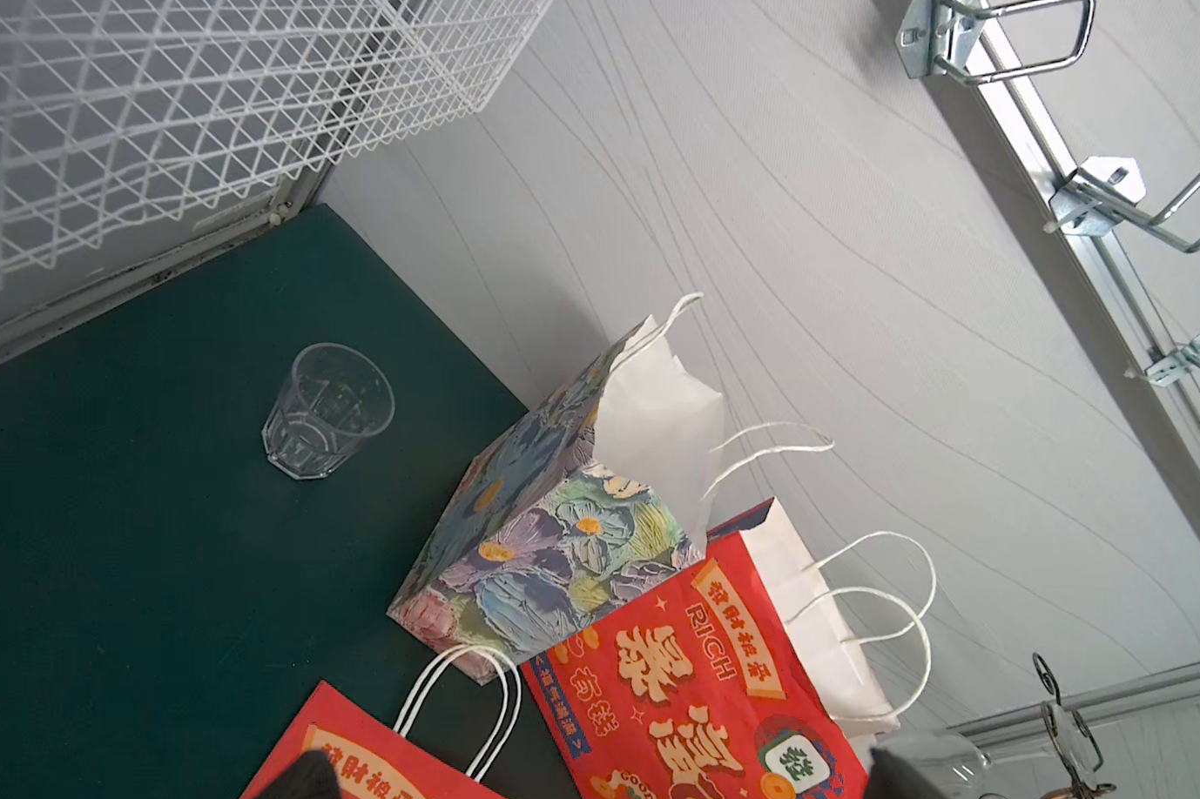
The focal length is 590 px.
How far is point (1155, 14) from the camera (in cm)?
44.9
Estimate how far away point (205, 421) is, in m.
0.469
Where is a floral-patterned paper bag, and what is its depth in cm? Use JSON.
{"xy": [575, 514], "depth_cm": 38.6}
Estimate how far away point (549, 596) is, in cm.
43.2
